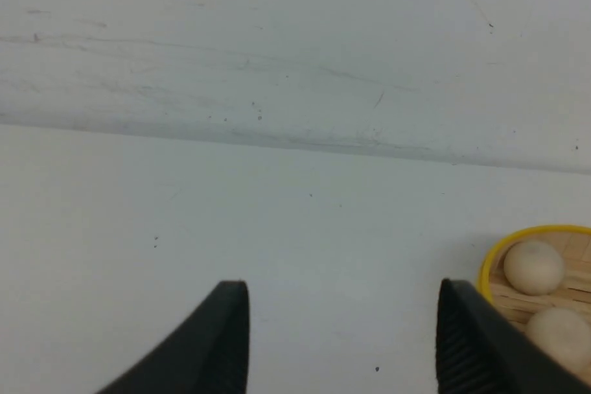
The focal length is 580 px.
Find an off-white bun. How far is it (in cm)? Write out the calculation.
Position in the image: (534, 265)
Endpoints: (503, 267), (564, 267)
Size in pixels = 564 − 503 = 61 px
Real size ≈ 5.3 cm
Depth = focal length × real size ÷ size in pixels = 580 × 5.3 ÷ 61 = 50.4 cm
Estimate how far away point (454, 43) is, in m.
0.705
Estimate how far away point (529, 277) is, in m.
0.530
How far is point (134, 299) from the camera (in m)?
0.515
